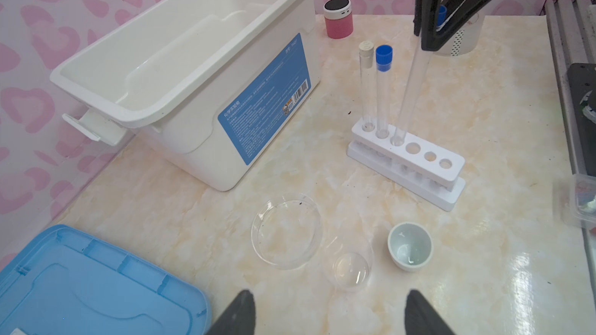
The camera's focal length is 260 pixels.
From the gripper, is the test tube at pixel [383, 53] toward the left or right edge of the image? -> right
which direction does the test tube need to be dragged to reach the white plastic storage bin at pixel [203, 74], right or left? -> left
